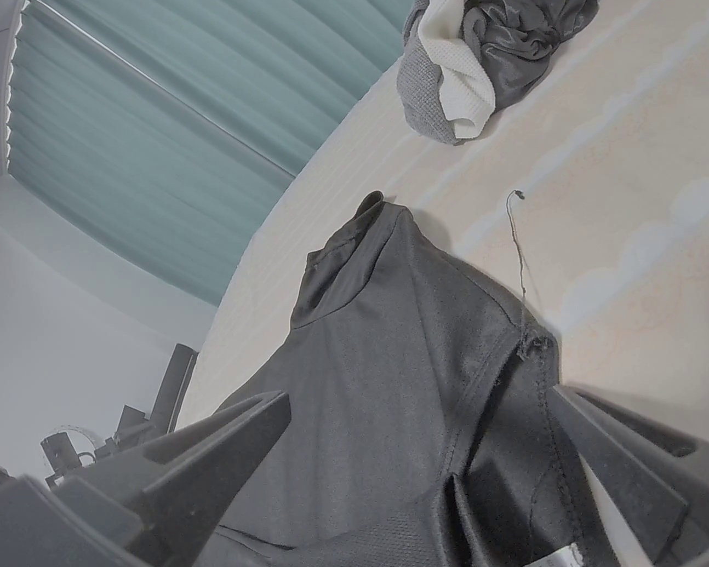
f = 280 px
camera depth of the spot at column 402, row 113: 16 in
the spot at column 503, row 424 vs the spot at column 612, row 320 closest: The spot at column 612, row 320
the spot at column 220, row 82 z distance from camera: 49 in
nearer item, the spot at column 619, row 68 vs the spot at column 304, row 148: The spot at column 619, row 68
